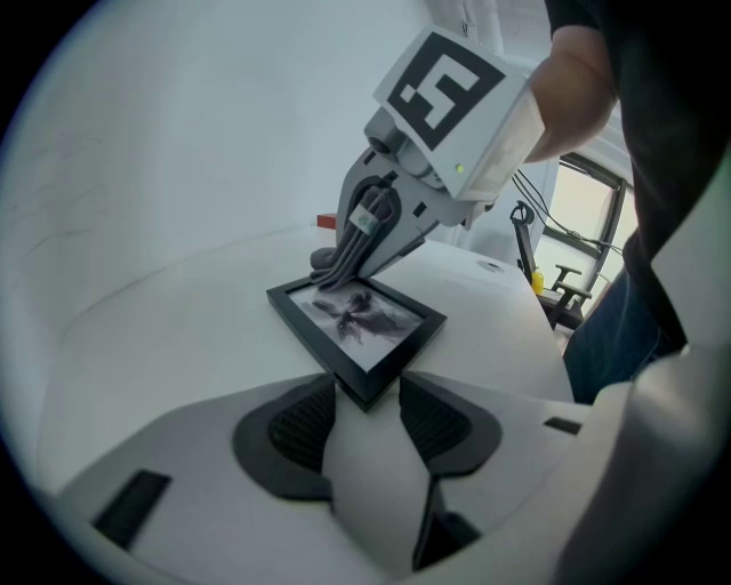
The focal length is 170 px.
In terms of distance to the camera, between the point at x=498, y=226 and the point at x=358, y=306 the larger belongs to the point at x=498, y=226.
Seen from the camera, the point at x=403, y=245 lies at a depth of 13.6 centimetres.
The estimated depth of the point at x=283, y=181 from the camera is 38.3 centimetres.
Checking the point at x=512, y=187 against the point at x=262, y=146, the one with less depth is the point at x=262, y=146.
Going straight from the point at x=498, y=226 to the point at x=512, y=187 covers 39.6 centimetres.
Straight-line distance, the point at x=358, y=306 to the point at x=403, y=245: 7.5 centimetres.
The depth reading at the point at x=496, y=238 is 140.2 centimetres.
